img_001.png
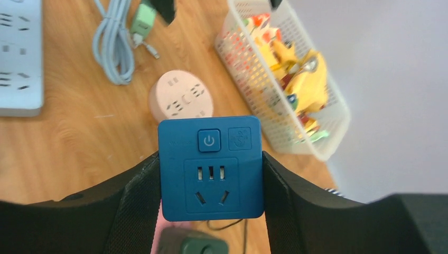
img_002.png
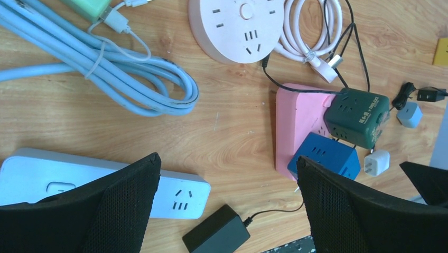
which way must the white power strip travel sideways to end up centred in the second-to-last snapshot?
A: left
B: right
B
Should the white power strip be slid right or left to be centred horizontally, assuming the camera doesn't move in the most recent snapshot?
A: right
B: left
A
